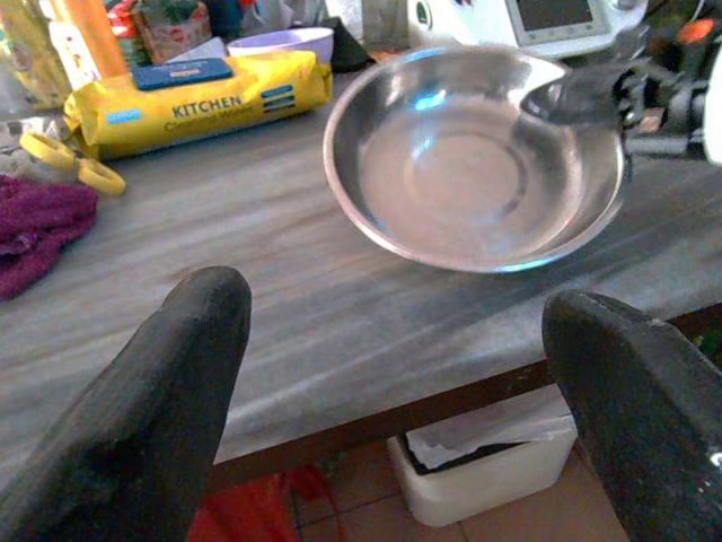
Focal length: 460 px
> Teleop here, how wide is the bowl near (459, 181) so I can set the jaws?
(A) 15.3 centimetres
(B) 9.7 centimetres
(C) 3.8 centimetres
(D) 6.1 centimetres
A
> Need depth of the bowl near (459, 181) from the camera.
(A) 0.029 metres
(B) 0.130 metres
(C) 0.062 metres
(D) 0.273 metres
D
